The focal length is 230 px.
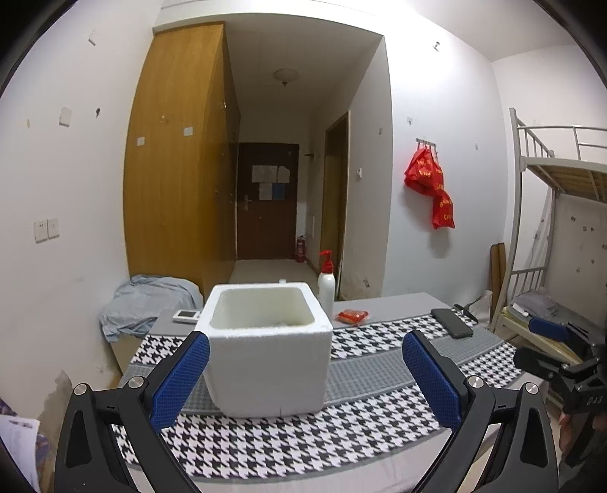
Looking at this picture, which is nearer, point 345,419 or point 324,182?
point 345,419

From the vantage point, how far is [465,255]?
1761mm

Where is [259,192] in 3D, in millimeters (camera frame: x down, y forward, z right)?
(-1218, 3806, -779)

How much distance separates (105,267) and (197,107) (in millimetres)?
1168

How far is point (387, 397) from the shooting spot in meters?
0.347

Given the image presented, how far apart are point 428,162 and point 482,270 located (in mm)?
1321

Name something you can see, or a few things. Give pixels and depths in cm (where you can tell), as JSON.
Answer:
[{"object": "faint grey scrap", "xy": [283, 323]}, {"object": "white foam box", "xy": [268, 353], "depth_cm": 27.0}]

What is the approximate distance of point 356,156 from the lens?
1986 millimetres

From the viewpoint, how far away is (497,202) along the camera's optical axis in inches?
67.62

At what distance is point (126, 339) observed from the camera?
0.940 meters

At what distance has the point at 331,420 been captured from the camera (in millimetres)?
305

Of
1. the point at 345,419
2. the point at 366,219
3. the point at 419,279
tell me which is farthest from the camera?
the point at 366,219

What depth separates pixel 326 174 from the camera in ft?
9.373

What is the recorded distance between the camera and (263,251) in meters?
4.102

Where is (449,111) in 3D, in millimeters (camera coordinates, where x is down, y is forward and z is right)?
(-1289, 1380, 1222)

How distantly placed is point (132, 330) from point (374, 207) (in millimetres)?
1812

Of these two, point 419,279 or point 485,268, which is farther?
point 485,268

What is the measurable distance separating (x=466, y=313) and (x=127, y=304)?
2.491 metres
